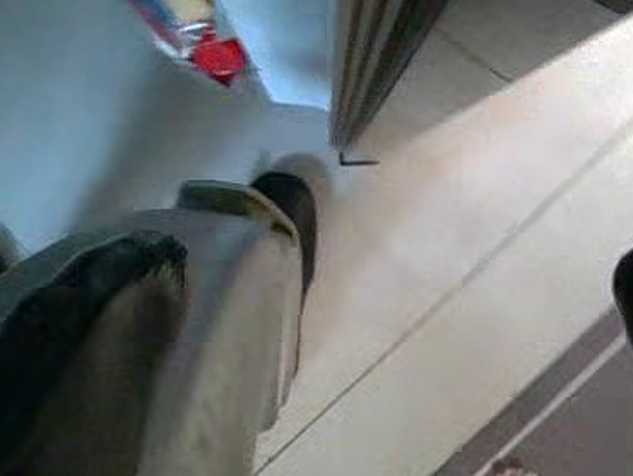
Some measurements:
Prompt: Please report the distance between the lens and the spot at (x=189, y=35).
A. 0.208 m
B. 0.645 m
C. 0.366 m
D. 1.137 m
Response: C

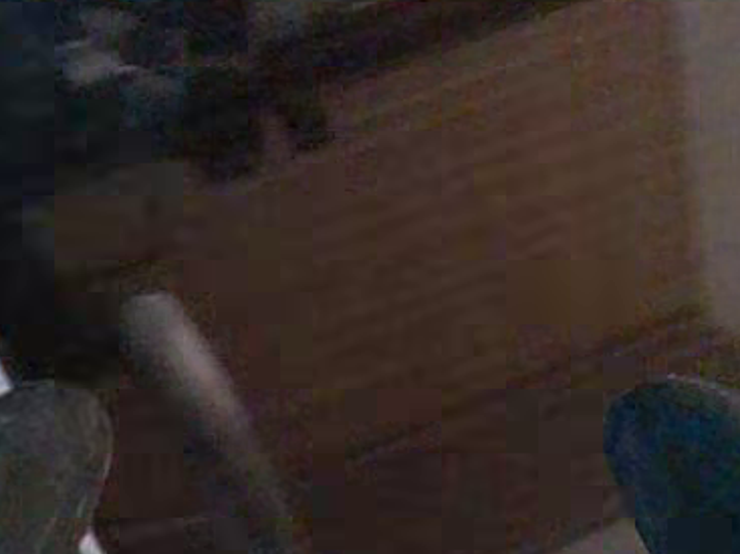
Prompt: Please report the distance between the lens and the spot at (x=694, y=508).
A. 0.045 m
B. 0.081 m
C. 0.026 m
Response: B

